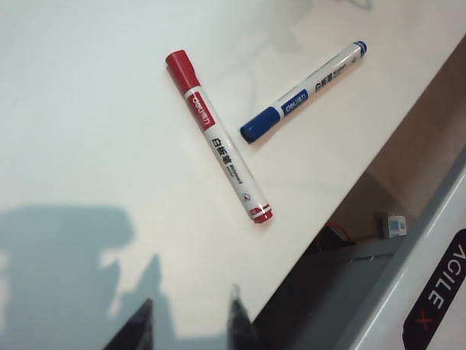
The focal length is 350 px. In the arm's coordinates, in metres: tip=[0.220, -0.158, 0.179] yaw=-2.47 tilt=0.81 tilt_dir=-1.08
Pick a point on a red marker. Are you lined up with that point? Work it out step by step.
Red marker: pixel (229, 158)
Where the gripper would land, going straight down: (169, 289)
Offset right in the picture ≈ 0.037 m
Offset up in the picture ≈ 0.093 m
Picture right, in the arm's axes = (cos(yaw), sin(yaw)) = (cos(-2.47), sin(-2.47)) = (-0.783, -0.622)
Picture up, in the arm's axes = (-sin(yaw), cos(yaw)) = (0.622, -0.783)
Move = offset right * picture right + offset up * picture up = 0.037 * (-0.783, -0.622) + 0.093 * (0.622, -0.783) = (0.029, -0.096) m
Target = tip + move = (0.220, -0.158) + (0.029, -0.096) = (0.249, -0.254) m
Length of the move = sqrt(0.029^2 + (-0.096)^2) = 0.100 m
Lined up (within 0.02 m)? 0.100 >= 0.02, so no
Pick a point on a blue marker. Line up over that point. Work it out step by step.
Blue marker: pixel (258, 126)
Where the gripper would land, going straight down: (169, 289)
Offset right in the picture ≈ 0.059 m
Offset up in the picture ≈ 0.121 m
Picture right, in the arm's axes = (cos(yaw), sin(yaw)) = (cos(-2.47), sin(-2.47)) = (-0.783, -0.622)
Picture up, in the arm's axes = (-sin(yaw), cos(yaw)) = (0.622, -0.783)
Move = offset right * picture right + offset up * picture up = 0.059 * (-0.783, -0.622) + 0.121 * (0.622, -0.783) = (0.029, -0.131) m
Target = tip + move = (0.220, -0.158) + (0.029, -0.131) = (0.249, -0.289) m
Length of the move = sqrt(0.029^2 + (-0.131)^2) = 0.134 m
Lined up before moving (within 0.02 m)? 0.134 >= 0.02, so no
